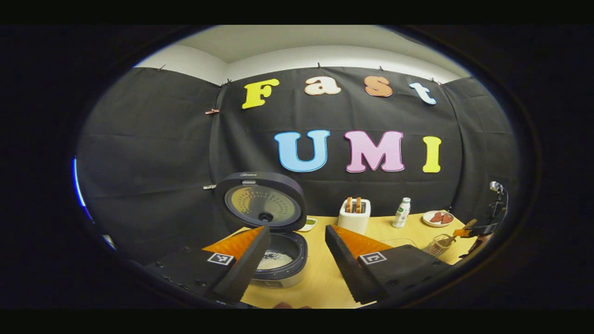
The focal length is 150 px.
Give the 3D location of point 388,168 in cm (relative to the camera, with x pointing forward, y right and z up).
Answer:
(75.1, 54.0, 0.7)

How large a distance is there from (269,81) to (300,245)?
44.94 inches

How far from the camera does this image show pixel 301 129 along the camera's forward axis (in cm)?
88.4

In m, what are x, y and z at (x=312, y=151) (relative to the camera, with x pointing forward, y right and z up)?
(0.884, 0.098, 0.122)

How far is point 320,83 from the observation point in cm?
82.5

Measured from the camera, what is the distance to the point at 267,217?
408 millimetres

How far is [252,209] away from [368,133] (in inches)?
29.81

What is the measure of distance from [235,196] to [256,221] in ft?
0.395

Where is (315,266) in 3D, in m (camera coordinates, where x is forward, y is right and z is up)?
(0.400, 0.067, -0.378)

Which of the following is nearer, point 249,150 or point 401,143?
point 401,143

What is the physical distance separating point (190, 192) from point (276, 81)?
1106 mm

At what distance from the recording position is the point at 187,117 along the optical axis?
792 millimetres

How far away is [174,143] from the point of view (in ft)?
2.380

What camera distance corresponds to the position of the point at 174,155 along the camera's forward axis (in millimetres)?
737

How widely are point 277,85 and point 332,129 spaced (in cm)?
54.4

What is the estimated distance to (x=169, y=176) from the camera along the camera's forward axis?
69.7cm

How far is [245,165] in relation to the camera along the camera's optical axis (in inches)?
37.98

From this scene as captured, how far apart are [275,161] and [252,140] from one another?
0.240 metres

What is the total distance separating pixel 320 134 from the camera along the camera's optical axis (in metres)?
0.859

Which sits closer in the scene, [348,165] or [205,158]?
[348,165]

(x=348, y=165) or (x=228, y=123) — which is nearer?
(x=348, y=165)

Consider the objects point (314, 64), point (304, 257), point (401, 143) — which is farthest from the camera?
point (314, 64)

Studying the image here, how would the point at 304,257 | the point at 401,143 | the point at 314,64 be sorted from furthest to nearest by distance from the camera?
the point at 314,64 > the point at 401,143 > the point at 304,257
